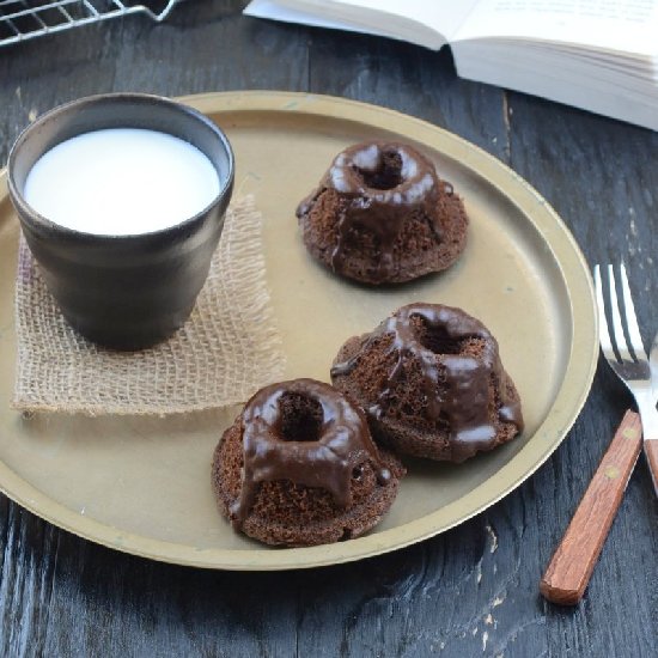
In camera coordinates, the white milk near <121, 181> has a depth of 28.7 in.
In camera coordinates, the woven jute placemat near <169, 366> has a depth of 29.8 in.
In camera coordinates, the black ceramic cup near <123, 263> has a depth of 27.9 in.
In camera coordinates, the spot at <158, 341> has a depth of 30.1 in.
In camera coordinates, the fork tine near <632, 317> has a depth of 31.4 in.
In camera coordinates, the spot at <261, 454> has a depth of 26.8 in.
